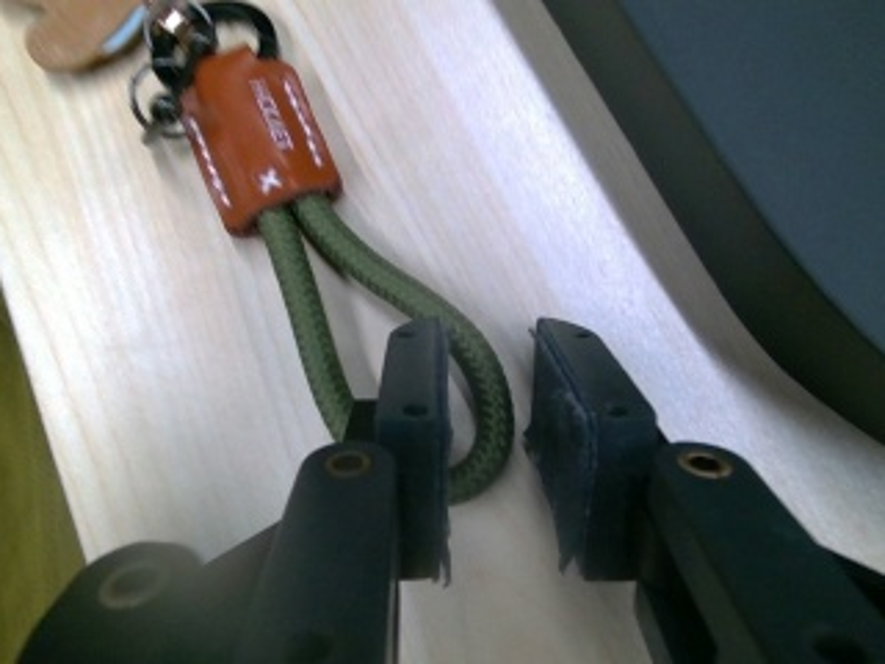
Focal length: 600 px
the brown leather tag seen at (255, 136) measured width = 2.5cm
